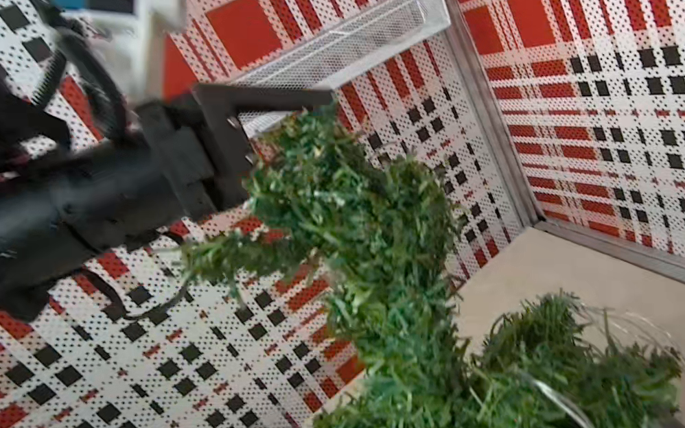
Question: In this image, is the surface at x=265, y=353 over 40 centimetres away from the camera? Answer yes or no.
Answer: Yes.

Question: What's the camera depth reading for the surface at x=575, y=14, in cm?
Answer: 50.8

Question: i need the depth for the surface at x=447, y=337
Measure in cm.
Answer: 18.3

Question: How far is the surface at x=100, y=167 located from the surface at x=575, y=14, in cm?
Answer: 50.2

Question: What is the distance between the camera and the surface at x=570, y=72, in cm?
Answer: 57.2

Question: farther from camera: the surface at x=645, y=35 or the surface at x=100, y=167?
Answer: surface at x=645, y=35

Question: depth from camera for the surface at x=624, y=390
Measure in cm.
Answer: 17.7

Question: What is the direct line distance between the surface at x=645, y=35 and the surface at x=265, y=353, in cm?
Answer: 66.2

